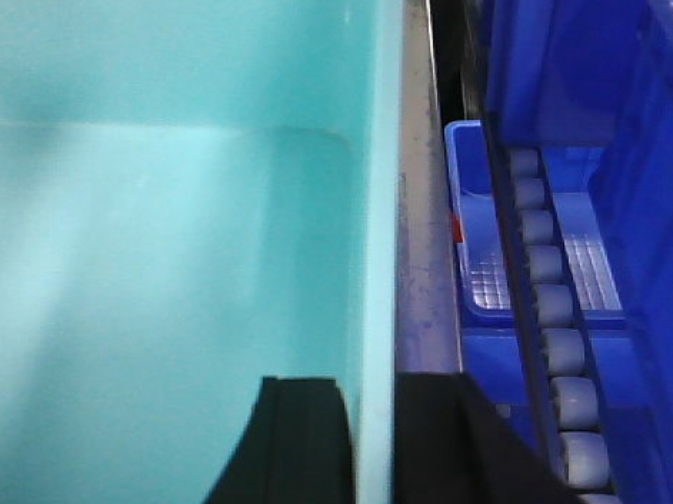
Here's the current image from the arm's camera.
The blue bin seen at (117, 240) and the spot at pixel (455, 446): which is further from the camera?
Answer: blue bin seen at (117, 240)
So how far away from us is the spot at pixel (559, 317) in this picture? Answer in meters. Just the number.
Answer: 0.445
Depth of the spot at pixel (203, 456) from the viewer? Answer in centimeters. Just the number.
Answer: 22.1
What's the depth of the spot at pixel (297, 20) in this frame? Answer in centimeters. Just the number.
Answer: 23.3
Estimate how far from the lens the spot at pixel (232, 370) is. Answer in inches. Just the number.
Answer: 8.5
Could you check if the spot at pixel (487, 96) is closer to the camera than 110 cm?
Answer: Yes.
